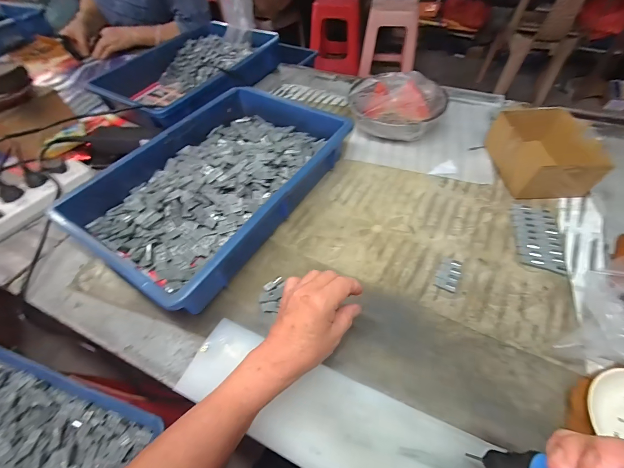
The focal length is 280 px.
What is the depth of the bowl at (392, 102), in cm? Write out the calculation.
Opposite edges: (347, 101), (448, 101)
True size ~ 21.9 cm
Size in pixels = 448 - 347 = 101 px
Distance = focal length * true size / size in pixels = 280 * 21.9 / 101 = 60.7 cm
